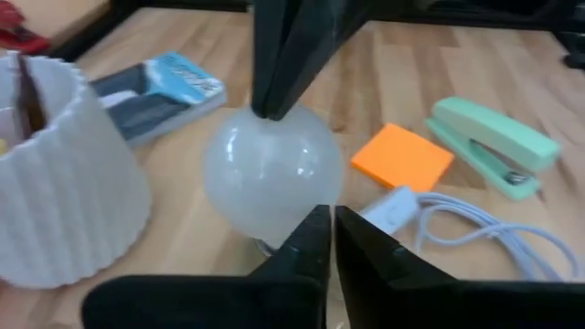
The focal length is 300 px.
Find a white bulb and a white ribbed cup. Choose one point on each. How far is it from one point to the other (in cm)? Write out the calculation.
White bulb: pixel (272, 167), depth ≈ 11.4 cm
White ribbed cup: pixel (76, 193), depth ≈ 17.2 cm
Difference across the image ≈ 12.1 cm
Depth difference = 17.2 - 11.4 = 5.8 cm
Total distance = √(difference across the image² + depth difference²) = √(12.1² + 5.8²) = 13.4 cm
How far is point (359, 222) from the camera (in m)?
0.088
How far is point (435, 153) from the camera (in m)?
0.293
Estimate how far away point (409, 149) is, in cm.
29.7
